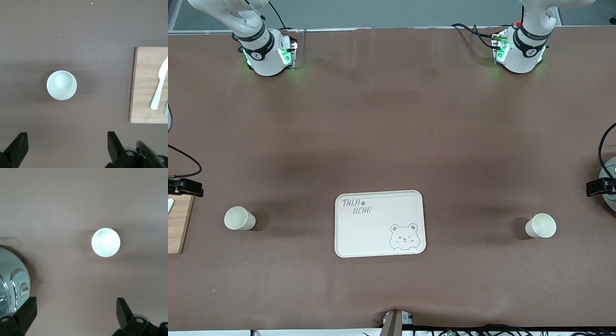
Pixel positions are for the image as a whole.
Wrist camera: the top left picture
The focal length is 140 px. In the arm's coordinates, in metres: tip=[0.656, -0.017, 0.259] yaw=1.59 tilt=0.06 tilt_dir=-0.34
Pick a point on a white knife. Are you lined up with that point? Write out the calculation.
White knife: pixel (160, 87)
Going straight down, the gripper lands at: (73, 95)
Error right in the picture ≈ 0.263 m
Error up in the picture ≈ 0.004 m
Picture right, in the arm's axes = (cos(yaw), sin(yaw)) = (cos(1.59), sin(1.59)) = (-0.019, 1.000)
Picture up, in the arm's axes = (-sin(yaw), cos(yaw)) = (-1.000, -0.019)
Move = error right * picture right + error up * picture up = 0.263 * (-0.019, 1.000) + 0.004 * (-1.000, -0.019) = (-0.009, 0.263) m
Goal = tip + move = (0.656, -0.017) + (-0.009, 0.263) = (0.647, 0.246) m
Length of the move = sqrt((-0.009)^2 + 0.263^2) = 0.263 m
Lined up (within 0.02 m)? 0.263 >= 0.02, so no
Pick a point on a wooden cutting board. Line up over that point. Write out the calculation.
Wooden cutting board: pixel (145, 87)
Going straight down, the gripper lands at: (73, 95)
Error right in the picture ≈ 0.219 m
Error up in the picture ≈ 0.004 m
Picture right, in the arm's axes = (cos(yaw), sin(yaw)) = (cos(1.59), sin(1.59)) = (-0.019, 1.000)
Picture up, in the arm's axes = (-sin(yaw), cos(yaw)) = (-1.000, -0.019)
Move = error right * picture right + error up * picture up = 0.219 * (-0.019, 1.000) + 0.004 * (-1.000, -0.019) = (-0.008, 0.219) m
Goal = tip + move = (0.656, -0.017) + (-0.008, 0.219) = (0.648, 0.202) m
Length of the move = sqrt((-0.008)^2 + 0.219^2) = 0.219 m
Lined up already (within 0.02 m)? 0.219 >= 0.02, so no
